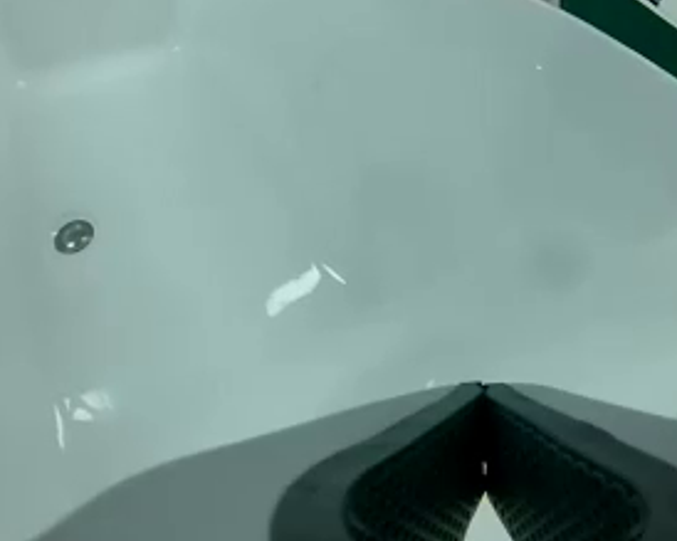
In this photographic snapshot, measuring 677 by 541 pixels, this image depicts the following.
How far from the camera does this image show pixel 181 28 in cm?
87.4

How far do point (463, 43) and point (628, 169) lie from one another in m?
0.21

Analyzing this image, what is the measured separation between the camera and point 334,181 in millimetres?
544

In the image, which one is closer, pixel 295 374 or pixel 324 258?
pixel 295 374

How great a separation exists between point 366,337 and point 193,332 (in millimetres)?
234

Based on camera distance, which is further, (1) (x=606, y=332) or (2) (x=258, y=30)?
(2) (x=258, y=30)

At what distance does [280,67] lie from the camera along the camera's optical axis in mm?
578

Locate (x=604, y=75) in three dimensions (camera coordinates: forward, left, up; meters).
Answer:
(0.222, -0.207, 0.158)

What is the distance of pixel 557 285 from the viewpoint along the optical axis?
1.077ft

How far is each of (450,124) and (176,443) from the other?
48.5 centimetres

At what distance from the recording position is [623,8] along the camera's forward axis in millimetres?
1165

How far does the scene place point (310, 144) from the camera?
56.6 centimetres

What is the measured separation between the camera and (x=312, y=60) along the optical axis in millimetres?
509

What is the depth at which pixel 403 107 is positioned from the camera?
405mm

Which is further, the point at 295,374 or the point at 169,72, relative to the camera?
the point at 169,72

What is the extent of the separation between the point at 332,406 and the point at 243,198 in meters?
0.38

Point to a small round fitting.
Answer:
[75,235]

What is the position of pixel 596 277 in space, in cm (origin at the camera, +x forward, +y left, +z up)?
(29.2, -23.4, -1.5)
